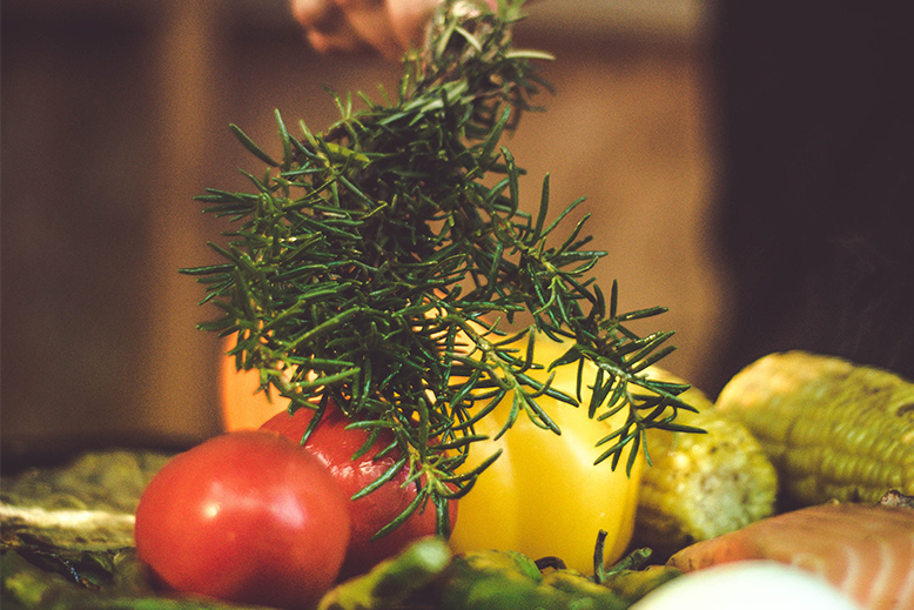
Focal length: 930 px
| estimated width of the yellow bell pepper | 8.9 cm |
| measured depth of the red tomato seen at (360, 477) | 34.2 cm |
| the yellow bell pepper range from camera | 39.0 cm |
